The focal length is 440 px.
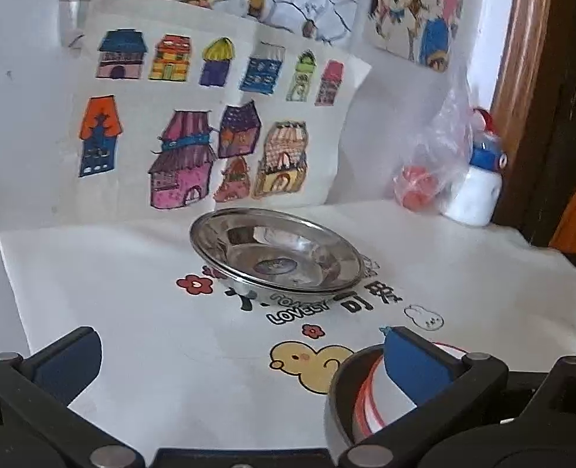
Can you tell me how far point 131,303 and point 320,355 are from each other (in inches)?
5.88

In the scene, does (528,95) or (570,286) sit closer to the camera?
(570,286)

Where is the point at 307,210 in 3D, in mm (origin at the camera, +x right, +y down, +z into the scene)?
(27, -31, 596)

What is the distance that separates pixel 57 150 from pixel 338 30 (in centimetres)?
36.8

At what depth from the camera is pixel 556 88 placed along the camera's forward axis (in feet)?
2.480

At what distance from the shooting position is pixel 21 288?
29.3 centimetres

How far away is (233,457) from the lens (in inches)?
2.38

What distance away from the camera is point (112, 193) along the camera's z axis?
0.416 meters

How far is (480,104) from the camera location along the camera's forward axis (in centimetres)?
76.6

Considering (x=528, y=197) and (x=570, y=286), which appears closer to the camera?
(x=570, y=286)

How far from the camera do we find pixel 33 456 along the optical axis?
0.051 meters

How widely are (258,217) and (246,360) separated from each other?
0.198 metres

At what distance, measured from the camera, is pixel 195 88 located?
0.427 m

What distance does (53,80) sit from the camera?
1.077ft

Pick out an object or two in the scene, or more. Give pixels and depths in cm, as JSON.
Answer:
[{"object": "steel dish", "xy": [275, 250], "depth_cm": 43.6}, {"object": "red-rimmed bowl", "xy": [366, 398], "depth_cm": 20.5}]

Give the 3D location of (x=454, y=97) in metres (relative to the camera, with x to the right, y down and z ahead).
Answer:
(0.272, -0.215, 0.646)

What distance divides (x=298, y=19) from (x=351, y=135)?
0.200 m

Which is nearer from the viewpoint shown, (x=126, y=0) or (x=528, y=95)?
(x=126, y=0)
